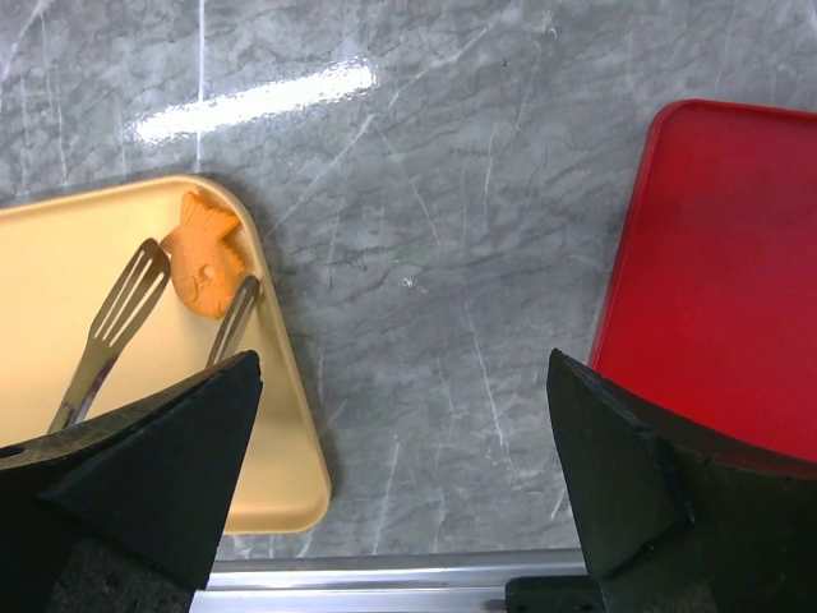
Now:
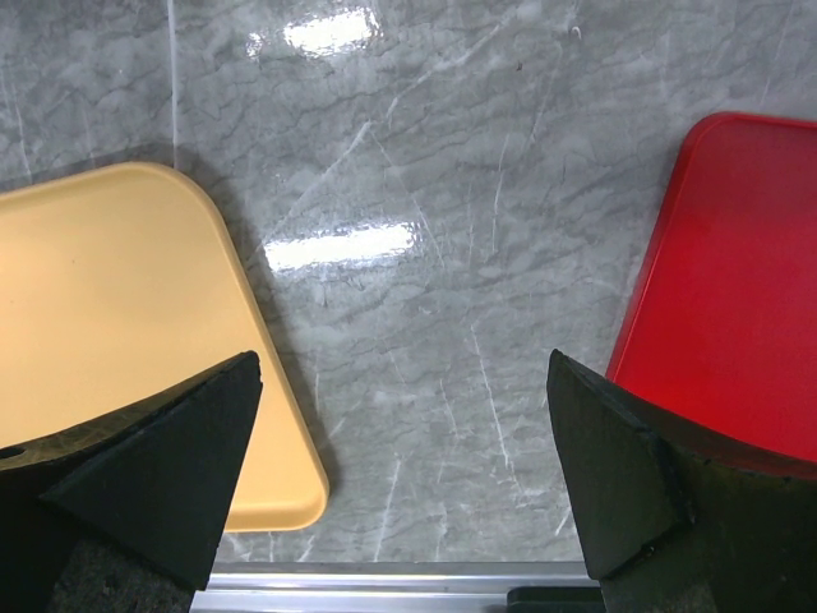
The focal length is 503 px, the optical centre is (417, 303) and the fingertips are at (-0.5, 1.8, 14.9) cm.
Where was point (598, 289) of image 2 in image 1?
[581, 265]
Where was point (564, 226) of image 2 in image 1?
[548, 206]
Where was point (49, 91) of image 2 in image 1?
[89, 91]
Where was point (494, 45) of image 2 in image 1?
[482, 45]
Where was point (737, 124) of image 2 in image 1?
[696, 109]
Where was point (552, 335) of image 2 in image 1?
[540, 310]
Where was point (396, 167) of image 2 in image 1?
[396, 155]
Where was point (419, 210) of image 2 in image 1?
[417, 193]
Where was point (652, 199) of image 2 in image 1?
[626, 180]
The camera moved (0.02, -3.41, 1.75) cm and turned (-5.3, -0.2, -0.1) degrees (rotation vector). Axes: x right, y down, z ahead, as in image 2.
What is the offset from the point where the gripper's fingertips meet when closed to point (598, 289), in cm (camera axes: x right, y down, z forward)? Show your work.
In image 1: (581, 265)
Lens distortion: small
Without the rotation = (581, 265) rotated by (5.3, 0.2, 0.1) degrees = (585, 218)
Shift in y = 218 - 289 = -71 px
Pixels from centre = 218 - 303 = -85 px
Depth = (focal length * move down - pixels from centre * move ahead) / shift = (503 * (-3.41) - (-85) * 1.75) / (-71) = (-1715.23 - (-148.75)) / (-71) = -1566.48 / (-71) = 22.1 cm
Right of the camera = (x - centre x) * depth / focal length = (598 - 417) * 22.1 / 503 = 8.0 cm
Down from the camera = (y - centre y) * depth / focal length = (289 - 303) * 22.1 / 503 = -0.6 cm
From the fingertips = (right, down, depth) - fingertips = (8.0, -0.6, 22.1) - (-0.5, 1.8, 14.9) = (8.5, -2.4, 7.2) cm
Between the fingers? no
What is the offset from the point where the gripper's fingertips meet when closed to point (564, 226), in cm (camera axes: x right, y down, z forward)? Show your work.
In image 1: (548, 206)
Lens distortion: small
Without the rotation = (548, 206) rotated by (5.3, 0.2, 0.1) degrees = (553, 157)
Shift in y = 157 - 226 = -69 px
Pixels from centre = 157 - 303 = -146 px
Depth = (focal length * move down - pixels from centre * move ahead) / shift = (503 * (-3.41) - (-146) * 1.75) / (-69) = (-1715.23 - (-255.5)) / (-69) = -1459.73 / (-69) = 21.2 cm
Right of the camera = (x - centre x) * depth / focal length = (564 - 417) * 21.2 / 503 = 6.2 cm
Down from the camera = (y - centre y) * depth / focal length = (226 - 303) * 21.2 / 503 = -3.2 cm
From the fingertips = (right, down, depth) - fingertips = (6.2, -3.2, 21.2) - (-0.5, 1.8, 14.9) = (6.7, -5.0, 6.3) cm
Between the fingers? no
